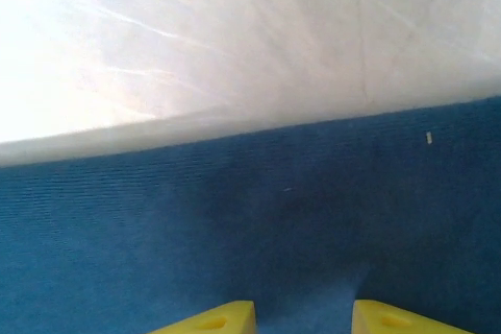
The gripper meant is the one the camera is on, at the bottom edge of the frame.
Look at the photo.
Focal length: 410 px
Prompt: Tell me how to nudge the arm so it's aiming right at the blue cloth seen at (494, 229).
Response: right 37 mm / up 27 mm

